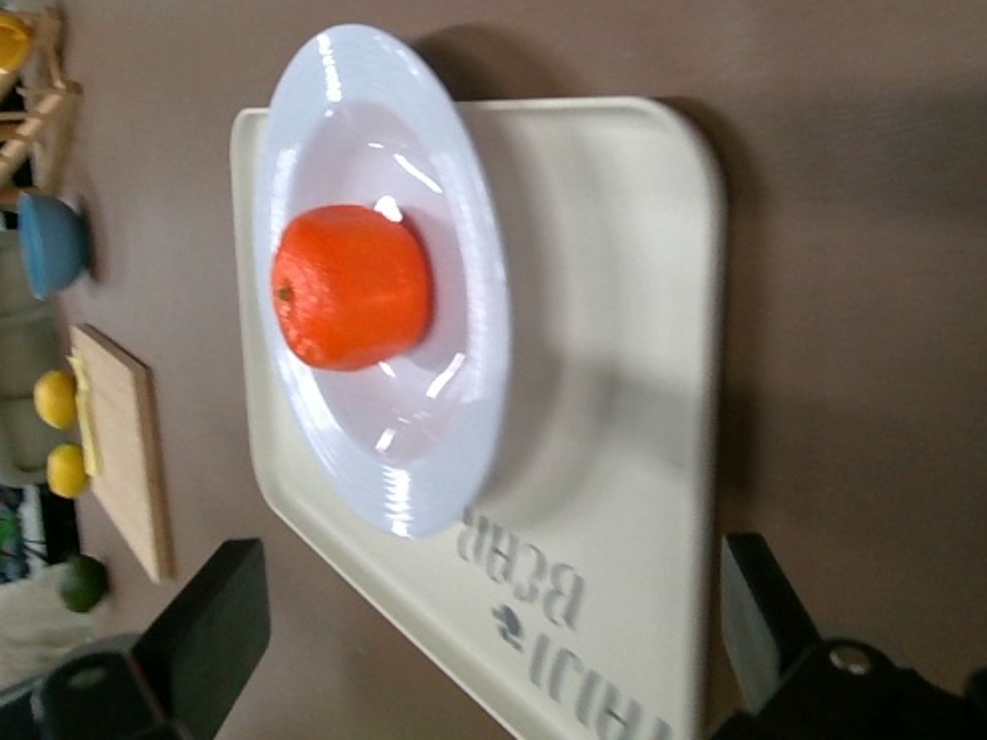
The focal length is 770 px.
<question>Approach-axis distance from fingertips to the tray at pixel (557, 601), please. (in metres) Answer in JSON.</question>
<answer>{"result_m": 0.137}</answer>
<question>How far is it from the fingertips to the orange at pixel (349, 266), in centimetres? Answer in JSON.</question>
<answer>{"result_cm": 18.7}</answer>
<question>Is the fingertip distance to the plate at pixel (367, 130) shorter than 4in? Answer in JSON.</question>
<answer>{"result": false}</answer>
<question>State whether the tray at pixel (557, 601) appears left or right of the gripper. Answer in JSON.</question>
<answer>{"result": "right"}</answer>
